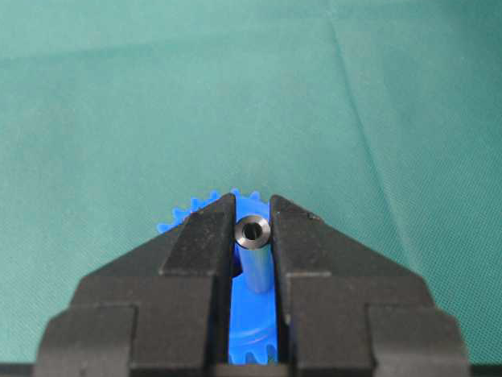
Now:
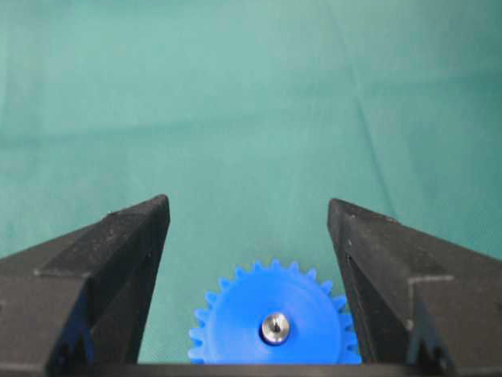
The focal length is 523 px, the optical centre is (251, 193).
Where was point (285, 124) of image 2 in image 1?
[251, 48]
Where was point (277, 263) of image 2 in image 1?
[237, 190]
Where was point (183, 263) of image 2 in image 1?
[138, 195]
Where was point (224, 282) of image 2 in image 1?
[178, 211]
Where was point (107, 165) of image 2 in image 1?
[56, 91]
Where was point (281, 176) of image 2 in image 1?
[246, 103]
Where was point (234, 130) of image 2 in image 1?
[196, 54]
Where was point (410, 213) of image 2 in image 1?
[383, 141]
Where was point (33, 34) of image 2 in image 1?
out of view
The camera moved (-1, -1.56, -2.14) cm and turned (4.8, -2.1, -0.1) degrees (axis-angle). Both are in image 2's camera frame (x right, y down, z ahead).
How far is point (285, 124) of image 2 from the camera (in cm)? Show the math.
Match in image 1: (251, 48)
Lens distortion: small
Corrected for the turn = (251, 48) rotated by (-4.8, 2.1, 0.1) degrees = (270, 94)
Parallax in y = 94 - 124 = -30 px
Pixels from centre = 94 - 193 = -99 px
Depth = (focal length · move down - pixels from centre · move ahead) / parallax = (523 · (-1.56) - (-99) · (-2.14)) / (-30) = (-815.88 - 211.86) / (-30) = -1027.74 / (-30) = 34.3 cm
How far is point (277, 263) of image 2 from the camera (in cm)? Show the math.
Match in image 1: (237, 190)
Lens distortion: small
Corrected for the turn = (237, 190) rotated by (-4.8, 2.1, 0.1) degrees = (256, 234)
Parallax in y = 234 - 263 = -29 px
Pixels from centre = 234 - 193 = 41 px
Depth = (focal length · move down - pixels from centre · move ahead) / parallax = (523 · (-1.56) - 41 · (-2.14)) / (-29) = (-815.88 - (-87.74)) / (-29) = -728.14 / (-29) = 25.1 cm
